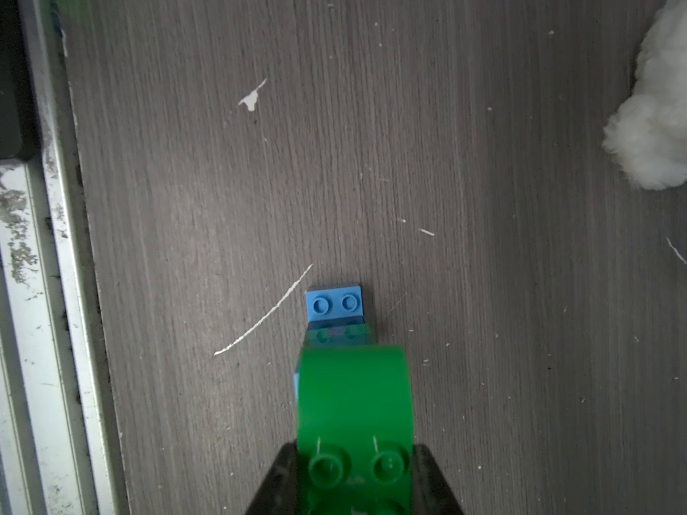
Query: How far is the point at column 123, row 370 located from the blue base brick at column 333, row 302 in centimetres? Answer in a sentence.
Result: In the real scene, the point at column 123, row 370 and the blue base brick at column 333, row 302 are separated by 13.5 centimetres, point to point.
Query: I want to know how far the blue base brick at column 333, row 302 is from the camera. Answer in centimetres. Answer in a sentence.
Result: Measured from the camera, the blue base brick at column 333, row 302 is 18.8 centimetres away.
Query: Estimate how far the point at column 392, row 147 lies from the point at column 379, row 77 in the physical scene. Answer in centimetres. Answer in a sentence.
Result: A string stretched from the point at column 379, row 77 to the point at column 392, row 147 would measure 3.9 centimetres.
